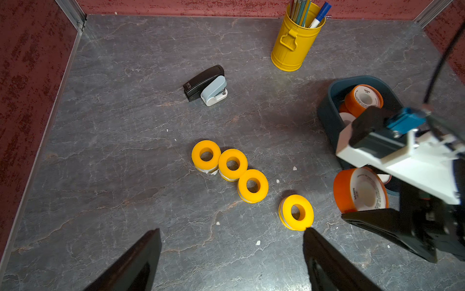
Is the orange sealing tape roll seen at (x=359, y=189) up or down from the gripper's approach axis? down
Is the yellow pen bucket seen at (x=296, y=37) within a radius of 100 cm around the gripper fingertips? Yes
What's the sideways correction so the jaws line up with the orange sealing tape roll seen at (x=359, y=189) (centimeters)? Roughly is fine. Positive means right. 17
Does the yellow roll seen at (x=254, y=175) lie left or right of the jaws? right
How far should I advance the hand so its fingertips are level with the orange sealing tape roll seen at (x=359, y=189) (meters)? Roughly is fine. 0.11
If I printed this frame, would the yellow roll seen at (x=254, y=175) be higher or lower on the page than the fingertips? Higher
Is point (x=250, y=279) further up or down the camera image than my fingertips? Down
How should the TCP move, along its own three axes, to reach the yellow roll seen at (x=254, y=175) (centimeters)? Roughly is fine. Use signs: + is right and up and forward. 5, -10, 19
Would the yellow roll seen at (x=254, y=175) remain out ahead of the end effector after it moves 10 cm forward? Yes
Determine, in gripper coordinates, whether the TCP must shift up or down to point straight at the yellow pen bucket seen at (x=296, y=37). up
